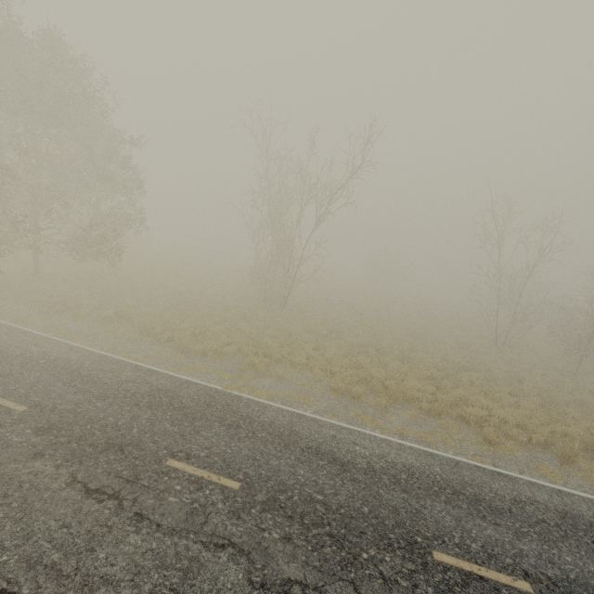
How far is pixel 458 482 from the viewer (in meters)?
7.99

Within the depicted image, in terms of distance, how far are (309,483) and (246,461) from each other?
159cm

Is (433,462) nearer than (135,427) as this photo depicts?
No

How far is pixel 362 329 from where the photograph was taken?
20.7 metres

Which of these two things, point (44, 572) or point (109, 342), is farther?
point (109, 342)

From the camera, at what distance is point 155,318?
15695 mm

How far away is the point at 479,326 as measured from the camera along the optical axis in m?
30.2

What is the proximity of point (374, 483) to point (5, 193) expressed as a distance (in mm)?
21318

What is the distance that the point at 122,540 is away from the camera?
199 inches

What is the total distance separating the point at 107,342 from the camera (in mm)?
12414

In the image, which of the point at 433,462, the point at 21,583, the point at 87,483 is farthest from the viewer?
the point at 433,462

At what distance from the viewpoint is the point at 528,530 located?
6.83 metres

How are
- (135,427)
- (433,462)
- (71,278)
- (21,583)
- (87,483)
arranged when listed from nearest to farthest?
(21,583)
(87,483)
(135,427)
(433,462)
(71,278)

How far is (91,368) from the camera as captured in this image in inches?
393

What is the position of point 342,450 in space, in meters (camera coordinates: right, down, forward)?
(1.26, 4.31, 8.33)

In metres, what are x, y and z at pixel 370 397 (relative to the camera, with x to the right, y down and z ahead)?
(3.01, 4.10, 12.10)

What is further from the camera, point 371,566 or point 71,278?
point 71,278

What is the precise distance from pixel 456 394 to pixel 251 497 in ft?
35.5

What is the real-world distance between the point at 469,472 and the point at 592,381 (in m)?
18.5

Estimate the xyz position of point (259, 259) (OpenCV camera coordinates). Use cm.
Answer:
(-272, -272, 2152)

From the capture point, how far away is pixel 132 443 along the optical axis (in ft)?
23.3
